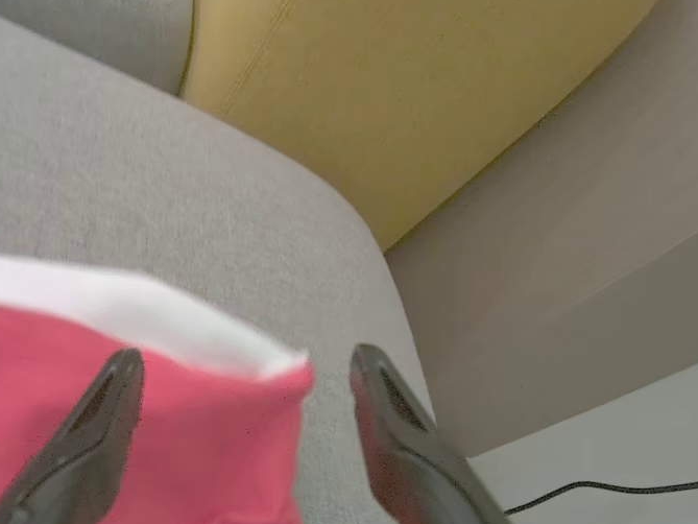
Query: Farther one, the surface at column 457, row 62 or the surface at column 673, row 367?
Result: The surface at column 673, row 367 is the more distant one.
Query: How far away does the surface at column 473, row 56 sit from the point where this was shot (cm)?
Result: 49.2 cm or so.
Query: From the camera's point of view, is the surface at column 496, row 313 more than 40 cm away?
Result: Yes.
